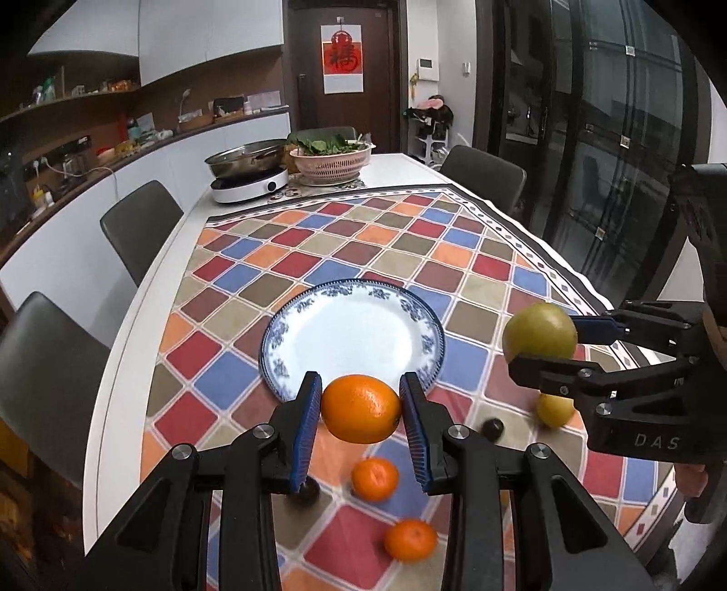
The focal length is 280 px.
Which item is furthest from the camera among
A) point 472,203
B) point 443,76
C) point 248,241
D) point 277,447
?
point 443,76

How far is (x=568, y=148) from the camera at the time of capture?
954 mm

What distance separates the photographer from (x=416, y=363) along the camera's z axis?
11.92 inches

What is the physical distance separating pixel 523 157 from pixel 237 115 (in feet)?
7.013

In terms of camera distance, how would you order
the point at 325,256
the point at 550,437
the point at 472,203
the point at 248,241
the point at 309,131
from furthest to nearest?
the point at 309,131
the point at 472,203
the point at 248,241
the point at 325,256
the point at 550,437

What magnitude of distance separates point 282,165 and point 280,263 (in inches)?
18.60

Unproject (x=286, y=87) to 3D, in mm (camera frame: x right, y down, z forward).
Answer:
(-543, -1633, 1536)

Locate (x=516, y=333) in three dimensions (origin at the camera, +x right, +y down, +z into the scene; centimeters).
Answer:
(9.0, 1.4, 14.3)

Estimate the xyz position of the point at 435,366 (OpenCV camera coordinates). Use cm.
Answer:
(8.1, 6.2, 29.1)

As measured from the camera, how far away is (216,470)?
6.3cm

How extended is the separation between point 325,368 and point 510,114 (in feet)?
9.201

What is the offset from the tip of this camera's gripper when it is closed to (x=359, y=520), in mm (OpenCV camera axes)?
(-1, 145, 59)

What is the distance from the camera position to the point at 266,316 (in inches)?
14.78

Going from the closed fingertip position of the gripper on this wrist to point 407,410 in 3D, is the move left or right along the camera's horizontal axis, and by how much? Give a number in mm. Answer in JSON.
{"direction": "right", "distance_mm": 18}

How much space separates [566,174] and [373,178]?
3.624ft

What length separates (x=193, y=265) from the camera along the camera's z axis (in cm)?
48.9

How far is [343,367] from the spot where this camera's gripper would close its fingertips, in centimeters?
18.1

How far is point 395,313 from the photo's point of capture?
0.363 metres

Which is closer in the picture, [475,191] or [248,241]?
[248,241]

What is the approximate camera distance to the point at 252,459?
65mm

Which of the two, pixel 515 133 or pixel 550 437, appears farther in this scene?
pixel 515 133

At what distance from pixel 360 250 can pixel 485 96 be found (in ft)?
5.898

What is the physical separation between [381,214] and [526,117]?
264.0cm

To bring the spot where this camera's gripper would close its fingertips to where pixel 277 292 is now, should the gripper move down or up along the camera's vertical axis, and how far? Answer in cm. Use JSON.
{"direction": "up", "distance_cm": 5.9}

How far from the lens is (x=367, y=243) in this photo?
1.672ft

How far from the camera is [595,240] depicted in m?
1.001

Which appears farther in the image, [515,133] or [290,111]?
[515,133]
